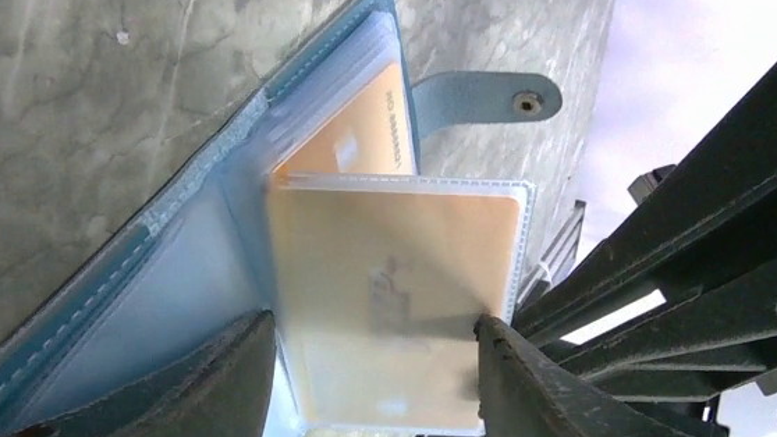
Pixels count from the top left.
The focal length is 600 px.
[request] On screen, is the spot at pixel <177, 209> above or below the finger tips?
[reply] Above
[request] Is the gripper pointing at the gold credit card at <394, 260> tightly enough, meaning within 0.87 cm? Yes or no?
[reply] No
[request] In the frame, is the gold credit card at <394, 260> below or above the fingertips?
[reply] Above
